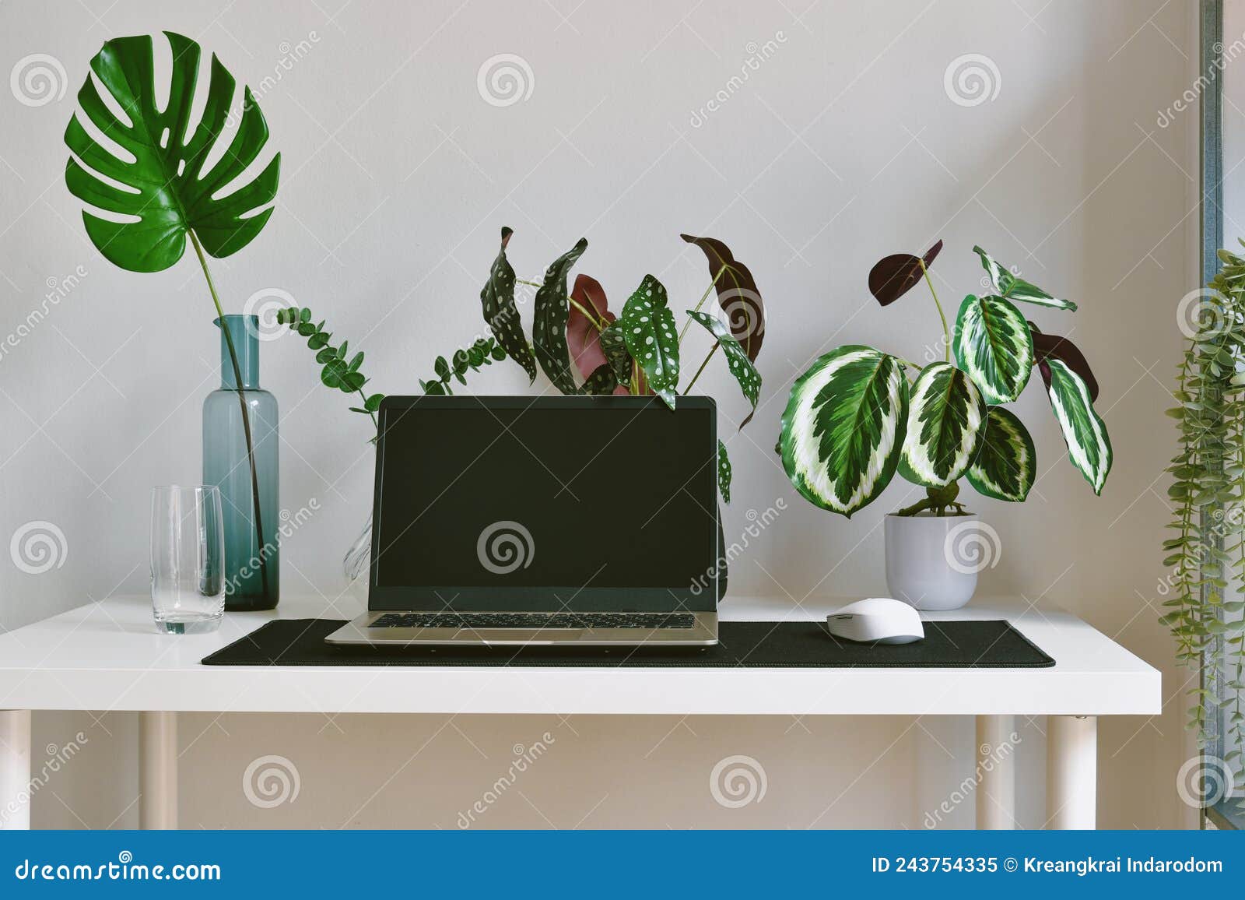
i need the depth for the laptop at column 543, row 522 1.39 m
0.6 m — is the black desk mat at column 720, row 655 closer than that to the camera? no
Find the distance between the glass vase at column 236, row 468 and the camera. 1.47 m
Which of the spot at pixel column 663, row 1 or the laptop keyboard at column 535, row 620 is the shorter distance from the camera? the laptop keyboard at column 535, row 620
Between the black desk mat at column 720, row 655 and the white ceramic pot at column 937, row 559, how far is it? 0.30 m
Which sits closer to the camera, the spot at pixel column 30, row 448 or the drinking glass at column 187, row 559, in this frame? the drinking glass at column 187, row 559
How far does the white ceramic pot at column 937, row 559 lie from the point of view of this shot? 1.42 m
